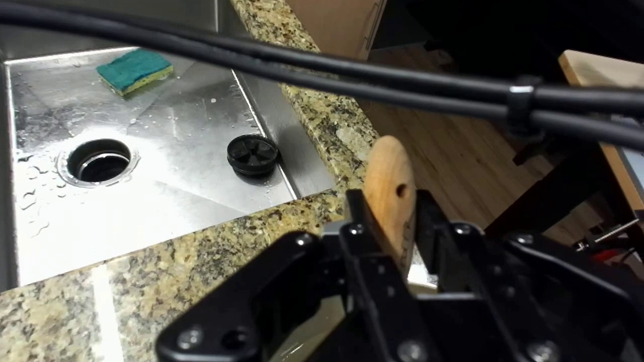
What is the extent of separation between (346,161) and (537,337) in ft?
1.311

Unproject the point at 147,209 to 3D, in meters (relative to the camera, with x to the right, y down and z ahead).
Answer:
(-0.269, 0.042, 0.561)

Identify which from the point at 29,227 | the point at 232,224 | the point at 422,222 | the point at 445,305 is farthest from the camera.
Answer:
the point at 29,227

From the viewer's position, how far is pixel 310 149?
1.673ft

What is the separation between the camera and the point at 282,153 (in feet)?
2.086

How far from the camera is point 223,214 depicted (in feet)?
1.897

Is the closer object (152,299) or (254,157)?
(152,299)

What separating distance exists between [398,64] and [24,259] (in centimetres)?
196.0

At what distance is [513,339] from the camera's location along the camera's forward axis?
7.9 cm

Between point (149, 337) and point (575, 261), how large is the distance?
0.327m

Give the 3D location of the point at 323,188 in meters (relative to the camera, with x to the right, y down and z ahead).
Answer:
(-0.001, 0.009, 0.507)

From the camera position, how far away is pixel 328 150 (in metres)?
0.479

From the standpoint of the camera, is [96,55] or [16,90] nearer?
[16,90]

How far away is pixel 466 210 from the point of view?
1.562 metres

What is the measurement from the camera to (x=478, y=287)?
100 millimetres

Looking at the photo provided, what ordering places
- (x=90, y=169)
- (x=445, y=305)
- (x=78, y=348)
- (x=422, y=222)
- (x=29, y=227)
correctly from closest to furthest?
(x=445, y=305)
(x=422, y=222)
(x=78, y=348)
(x=29, y=227)
(x=90, y=169)

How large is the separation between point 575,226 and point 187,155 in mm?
1688

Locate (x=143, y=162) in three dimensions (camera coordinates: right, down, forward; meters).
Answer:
(-0.298, -0.033, 0.608)

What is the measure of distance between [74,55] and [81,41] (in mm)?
32

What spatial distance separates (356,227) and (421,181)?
153.8 centimetres

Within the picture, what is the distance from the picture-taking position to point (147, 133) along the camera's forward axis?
0.639 metres

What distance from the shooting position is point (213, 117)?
2.242 ft

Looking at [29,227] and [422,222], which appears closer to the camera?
[422,222]
